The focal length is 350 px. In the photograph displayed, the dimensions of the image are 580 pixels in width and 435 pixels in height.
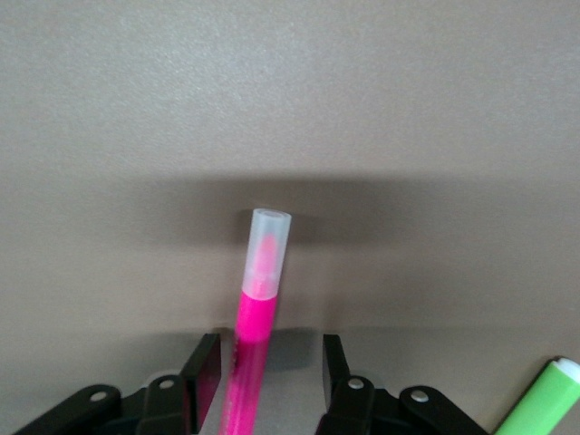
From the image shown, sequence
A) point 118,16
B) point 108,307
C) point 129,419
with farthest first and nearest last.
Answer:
point 108,307 > point 118,16 > point 129,419

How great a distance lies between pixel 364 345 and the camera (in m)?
0.165

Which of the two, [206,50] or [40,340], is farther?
[40,340]

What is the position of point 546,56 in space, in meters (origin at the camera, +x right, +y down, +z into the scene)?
(0.101, -0.066, 0.139)

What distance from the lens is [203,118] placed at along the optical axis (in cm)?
13.8

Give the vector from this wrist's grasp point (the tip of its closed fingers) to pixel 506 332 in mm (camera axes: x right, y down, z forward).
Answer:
(113, -9, 3)

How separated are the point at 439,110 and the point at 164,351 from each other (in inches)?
6.26

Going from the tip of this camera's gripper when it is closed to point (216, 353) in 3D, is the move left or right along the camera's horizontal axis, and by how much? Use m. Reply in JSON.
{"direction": "left", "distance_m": 0.023}

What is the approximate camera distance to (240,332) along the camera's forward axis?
0.148 meters

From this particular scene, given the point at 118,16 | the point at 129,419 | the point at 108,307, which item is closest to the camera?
the point at 129,419

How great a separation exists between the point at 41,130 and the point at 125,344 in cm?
9.7

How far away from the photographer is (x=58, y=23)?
12.7 centimetres

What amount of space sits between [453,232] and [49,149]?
0.171 meters

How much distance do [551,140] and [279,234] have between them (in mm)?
121

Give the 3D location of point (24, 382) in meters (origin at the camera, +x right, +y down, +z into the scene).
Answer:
(-0.123, 0.074, 0.160)

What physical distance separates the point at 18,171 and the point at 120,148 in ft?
0.138

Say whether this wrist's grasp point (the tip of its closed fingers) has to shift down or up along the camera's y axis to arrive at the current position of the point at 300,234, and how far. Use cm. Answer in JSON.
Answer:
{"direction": "up", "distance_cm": 5.7}

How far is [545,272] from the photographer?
16.0 cm

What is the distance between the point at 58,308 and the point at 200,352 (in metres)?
0.069

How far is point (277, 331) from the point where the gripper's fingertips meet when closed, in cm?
1.3

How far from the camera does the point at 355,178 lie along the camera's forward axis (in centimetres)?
14.6

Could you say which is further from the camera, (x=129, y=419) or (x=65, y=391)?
(x=65, y=391)

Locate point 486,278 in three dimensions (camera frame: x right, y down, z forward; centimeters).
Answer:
(8.9, 2.6, 16.0)

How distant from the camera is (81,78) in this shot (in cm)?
13.2

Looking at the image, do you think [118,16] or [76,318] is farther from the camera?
[76,318]

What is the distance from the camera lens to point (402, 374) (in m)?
0.169

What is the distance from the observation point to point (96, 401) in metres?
0.104
